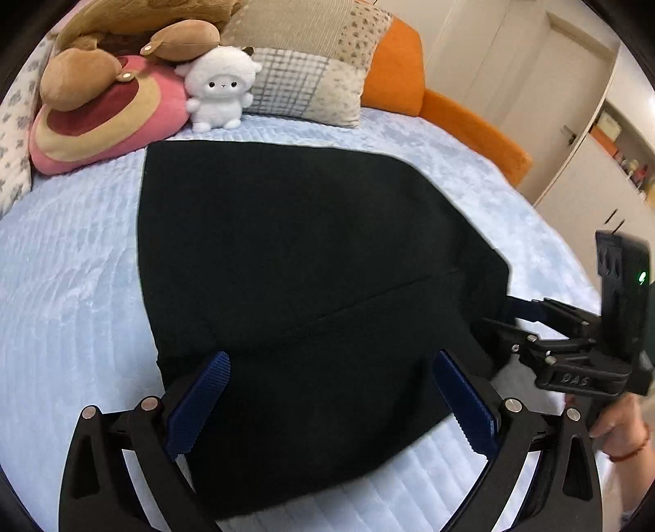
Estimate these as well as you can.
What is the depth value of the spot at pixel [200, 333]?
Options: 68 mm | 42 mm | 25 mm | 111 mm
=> 111 mm
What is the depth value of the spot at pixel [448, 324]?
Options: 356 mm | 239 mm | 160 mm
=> 160 mm
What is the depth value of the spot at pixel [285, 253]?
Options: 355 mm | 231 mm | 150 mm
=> 150 mm
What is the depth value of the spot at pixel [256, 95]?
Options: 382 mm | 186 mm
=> 382 mm
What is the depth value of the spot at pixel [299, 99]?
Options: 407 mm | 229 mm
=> 407 mm
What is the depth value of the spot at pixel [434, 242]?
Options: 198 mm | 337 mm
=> 198 mm
